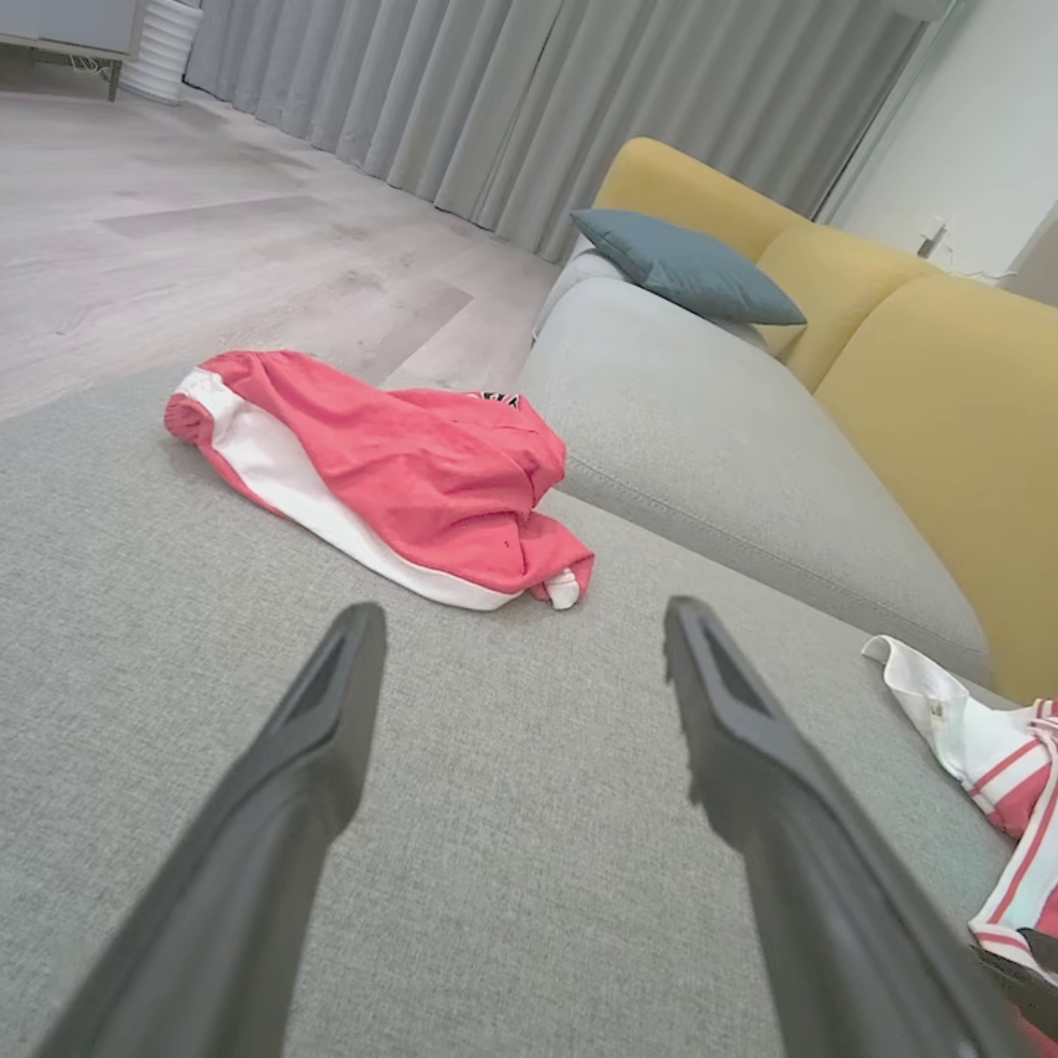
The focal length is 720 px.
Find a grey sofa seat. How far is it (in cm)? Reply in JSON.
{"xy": [713, 457], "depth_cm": 74.3}
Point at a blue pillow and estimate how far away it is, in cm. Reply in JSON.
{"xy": [679, 262], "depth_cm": 163.7}
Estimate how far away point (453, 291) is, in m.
2.264
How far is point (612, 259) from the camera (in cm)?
178.8
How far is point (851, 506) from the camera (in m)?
0.830
